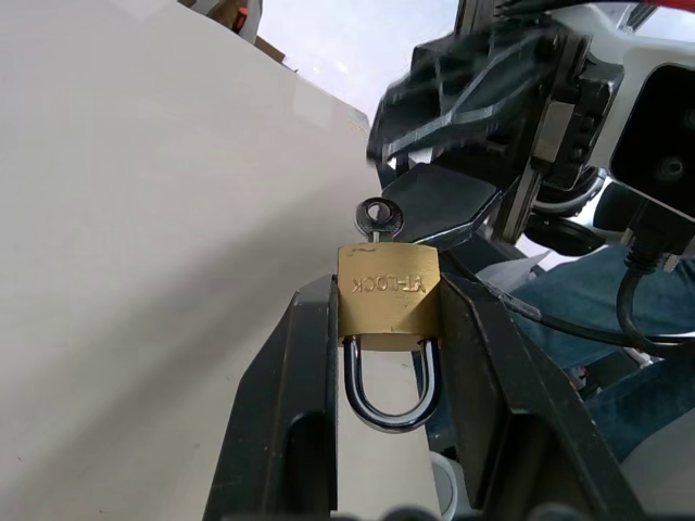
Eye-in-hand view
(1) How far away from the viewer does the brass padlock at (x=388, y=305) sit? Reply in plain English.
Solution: Close to 4 inches.
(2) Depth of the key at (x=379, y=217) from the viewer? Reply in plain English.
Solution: Close to 5 inches.
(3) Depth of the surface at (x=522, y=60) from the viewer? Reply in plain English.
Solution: The surface at (x=522, y=60) sits about 5 inches away.
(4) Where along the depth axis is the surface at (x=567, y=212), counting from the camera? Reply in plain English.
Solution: It's roughly 8 inches from the lens.
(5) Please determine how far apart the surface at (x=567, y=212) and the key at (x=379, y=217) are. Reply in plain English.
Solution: The distance is about 5 inches.
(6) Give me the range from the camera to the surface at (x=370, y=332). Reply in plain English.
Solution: Around 4 inches.
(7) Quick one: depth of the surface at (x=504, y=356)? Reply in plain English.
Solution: 3 inches, roughly.
